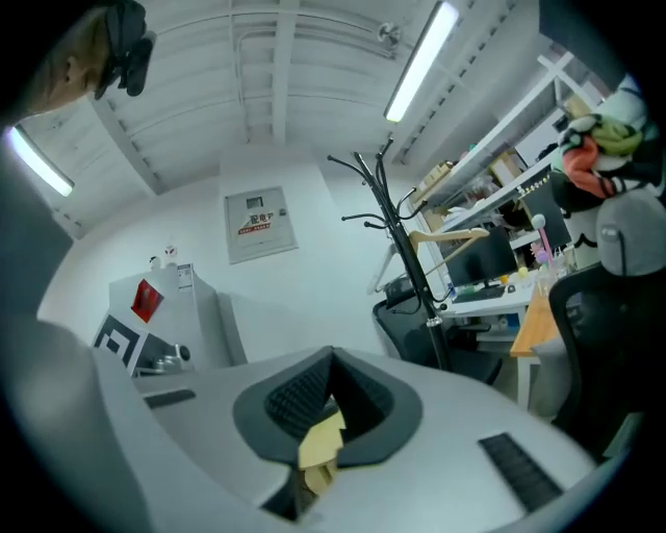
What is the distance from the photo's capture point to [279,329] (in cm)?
88.5

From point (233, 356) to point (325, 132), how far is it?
230.7cm

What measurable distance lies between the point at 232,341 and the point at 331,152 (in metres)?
2.245

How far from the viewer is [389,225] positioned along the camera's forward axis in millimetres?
557

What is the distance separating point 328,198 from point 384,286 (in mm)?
844

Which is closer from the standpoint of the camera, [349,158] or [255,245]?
[255,245]

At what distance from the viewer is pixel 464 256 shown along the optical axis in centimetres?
111.5

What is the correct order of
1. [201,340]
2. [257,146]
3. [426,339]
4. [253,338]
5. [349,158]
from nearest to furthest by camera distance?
[201,340], [253,338], [426,339], [257,146], [349,158]

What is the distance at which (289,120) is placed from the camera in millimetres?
1238

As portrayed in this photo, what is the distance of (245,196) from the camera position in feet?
3.546

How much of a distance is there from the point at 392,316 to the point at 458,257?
0.818m

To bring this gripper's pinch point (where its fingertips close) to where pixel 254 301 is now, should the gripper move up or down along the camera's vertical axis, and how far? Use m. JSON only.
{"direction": "down", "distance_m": 0.183}

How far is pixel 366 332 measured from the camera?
101.8 centimetres

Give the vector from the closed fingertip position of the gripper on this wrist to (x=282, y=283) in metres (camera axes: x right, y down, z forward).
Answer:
(-0.320, 0.078, 0.864)

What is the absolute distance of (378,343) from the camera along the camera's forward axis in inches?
39.99

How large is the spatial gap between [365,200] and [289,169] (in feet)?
2.787

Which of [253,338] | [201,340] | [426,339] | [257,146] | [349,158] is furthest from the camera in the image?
[349,158]

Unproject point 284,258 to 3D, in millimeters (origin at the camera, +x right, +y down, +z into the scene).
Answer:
(-329, -31, 1022)

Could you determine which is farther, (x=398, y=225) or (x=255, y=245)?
(x=255, y=245)

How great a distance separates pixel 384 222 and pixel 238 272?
0.902 metres

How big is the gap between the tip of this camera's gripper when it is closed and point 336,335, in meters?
0.951

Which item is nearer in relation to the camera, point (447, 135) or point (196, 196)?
point (196, 196)

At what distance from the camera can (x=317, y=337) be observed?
92.8cm

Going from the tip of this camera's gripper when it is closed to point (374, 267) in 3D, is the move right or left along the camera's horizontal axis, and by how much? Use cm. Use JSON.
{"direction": "right", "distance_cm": 35.1}

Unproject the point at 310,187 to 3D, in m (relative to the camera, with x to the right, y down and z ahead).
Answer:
(-0.196, -0.642, 1.253)

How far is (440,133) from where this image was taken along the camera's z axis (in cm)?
150.1

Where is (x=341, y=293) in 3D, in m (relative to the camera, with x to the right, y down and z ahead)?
(0.055, 0.203, 1.054)
